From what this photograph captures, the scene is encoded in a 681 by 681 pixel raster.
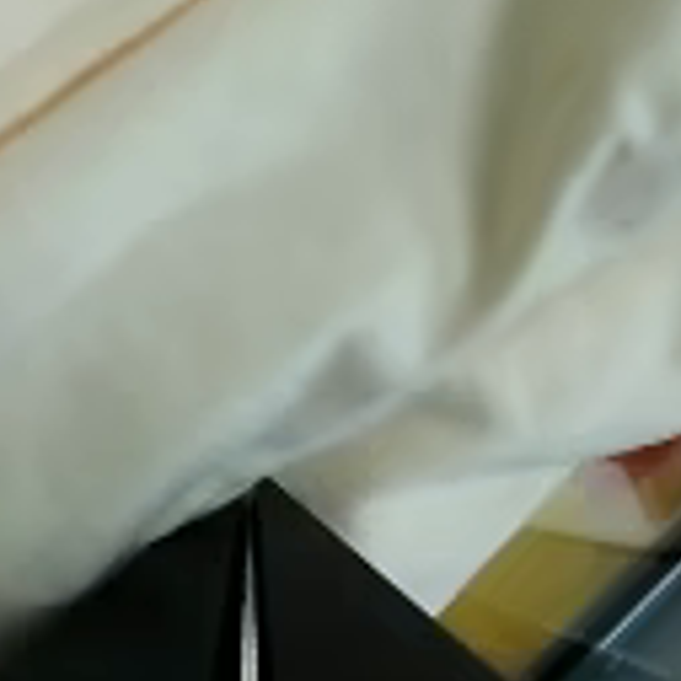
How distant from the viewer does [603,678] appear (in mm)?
354

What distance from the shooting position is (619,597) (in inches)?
13.70

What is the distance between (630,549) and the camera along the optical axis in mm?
340

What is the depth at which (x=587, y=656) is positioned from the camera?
349 millimetres
